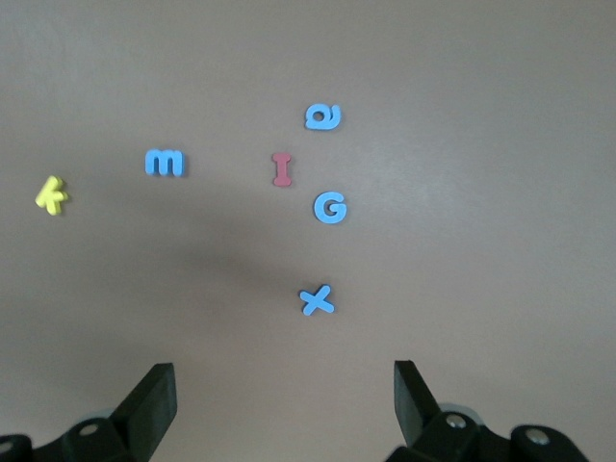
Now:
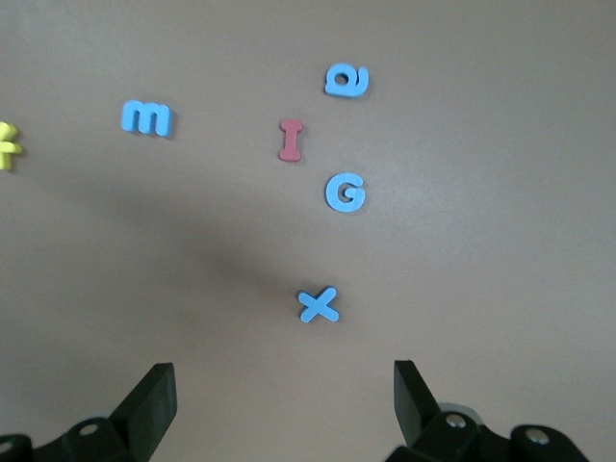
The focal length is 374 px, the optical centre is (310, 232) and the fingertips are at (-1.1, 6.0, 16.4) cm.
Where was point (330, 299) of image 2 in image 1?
[326, 295]
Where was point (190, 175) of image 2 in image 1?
[203, 204]
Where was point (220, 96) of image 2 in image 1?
[222, 139]
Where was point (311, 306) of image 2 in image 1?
[311, 302]
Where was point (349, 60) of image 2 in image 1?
[323, 100]
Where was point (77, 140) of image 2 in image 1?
[111, 184]
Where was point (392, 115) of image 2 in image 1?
[362, 141]
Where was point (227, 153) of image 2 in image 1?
[231, 184]
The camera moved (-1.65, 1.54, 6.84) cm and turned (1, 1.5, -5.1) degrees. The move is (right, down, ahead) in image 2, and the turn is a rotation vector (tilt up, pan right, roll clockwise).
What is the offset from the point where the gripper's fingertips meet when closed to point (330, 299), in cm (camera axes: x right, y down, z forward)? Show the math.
Match in image 1: (326, 295)
Lens distortion: small
With the camera's turn undone = (326, 295) rotated by (-1, -1.5, 5.1) degrees = (310, 302)
Disparity in x = 310 - 330 = -20 px
Pixels from centre = 310 - 310 = 0 px
Depth = (focal length * move right - pixels from centre * move ahead) / disparity = (374 * (-1.65) - 0 * 6.84) / (-20) = (-617.1 - 0) / (-20) = -617.1 / (-20) = 30.9 cm
Right of the camera = (x - centre x) * depth / focal length = (330 - 310) * 30.9 / 374 = 1.7 cm
Down from the camera = (y - centre y) * depth / focal length = (299 - 232) * 30.9 / 374 = 5.5 cm
Offset = (right, down, depth) - fingertips = (1.7, 5.5, 30.9) - (-1.1, 6.0, 16.4) = (2.8, -0.5, 14.5) cm
Between the fingers? no
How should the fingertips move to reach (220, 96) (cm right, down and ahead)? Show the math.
Match in image 1: (222, 139)
Lens distortion: small
With the camera's turn undone = (222, 139) rotated by (-1, -1.5, 5.1) degrees = (220, 137)
Disparity in y = 137 - 96 = 41 px
Pixels from centre = 137 - 232 = -95 px
Depth = (focal length * move down - pixels from centre * move ahead) / disparity = (374 * 1.54 - (-95) * 6.84) / 41 = (575.96 - (-649.8)) / 41 = 1225.76 / 41 = 29.9 cm
Right of the camera = (x - centre x) * depth / focal length = (220 - 310) * 29.9 / 374 = -7.2 cm
Down from the camera = (y - centre y) * depth / focal length = (96 - 232) * 29.9 / 374 = -10.9 cm
Offset = (right, down, depth) - fingertips = (-7.2, -10.9, 29.9) - (-1.1, 6.0, 16.4) = (-6.1, -16.9, 13.5) cm
Between the fingers? no
